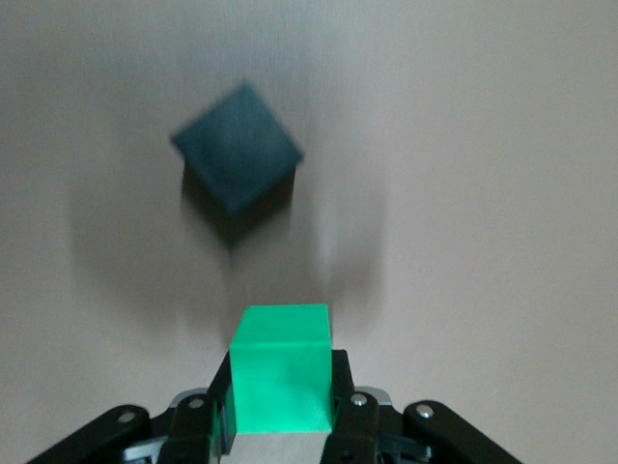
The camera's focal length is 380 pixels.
| the green cube end-to-end length | 4.7 centimetres. |
| the green cube aperture needed | 3.4 centimetres. |
